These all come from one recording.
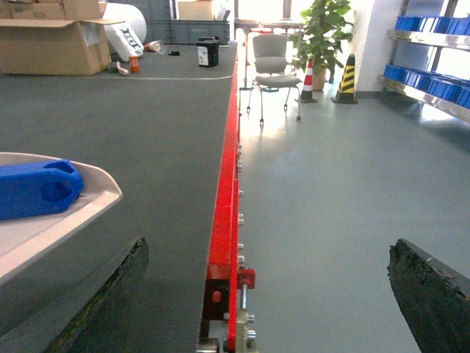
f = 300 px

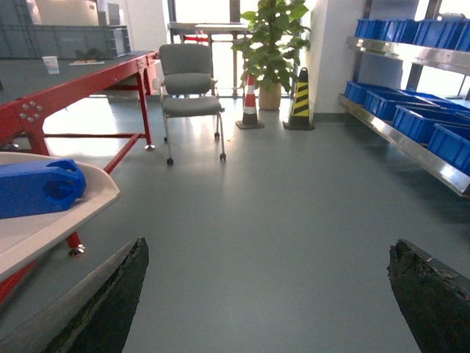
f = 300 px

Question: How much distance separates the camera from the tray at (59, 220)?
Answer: The tray at (59, 220) is at a depth of 26.8 centimeters.

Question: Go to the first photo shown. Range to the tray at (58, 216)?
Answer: The distance between the lens and the tray at (58, 216) is 28.3 centimeters.

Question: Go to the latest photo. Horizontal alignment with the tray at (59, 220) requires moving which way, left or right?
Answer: Compared with the jaws, the tray at (59, 220) is off to the left.

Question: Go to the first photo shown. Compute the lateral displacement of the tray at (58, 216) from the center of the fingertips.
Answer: The lateral move that lines the hand up with the tray at (58, 216) is 18.8 centimeters to the left.

